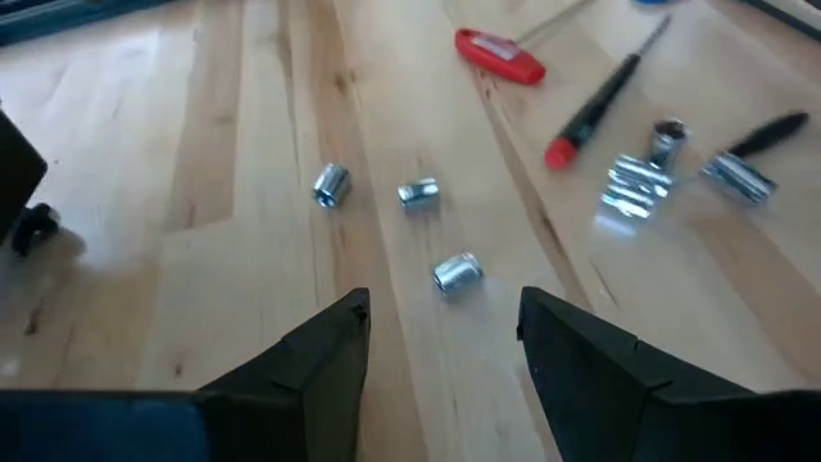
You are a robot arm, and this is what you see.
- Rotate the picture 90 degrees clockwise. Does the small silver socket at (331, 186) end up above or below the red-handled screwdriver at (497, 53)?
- above
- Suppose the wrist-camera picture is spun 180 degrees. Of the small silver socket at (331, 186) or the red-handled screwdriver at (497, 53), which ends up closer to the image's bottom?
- the red-handled screwdriver
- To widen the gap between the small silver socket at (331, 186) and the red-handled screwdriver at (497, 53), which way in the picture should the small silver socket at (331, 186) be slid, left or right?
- left
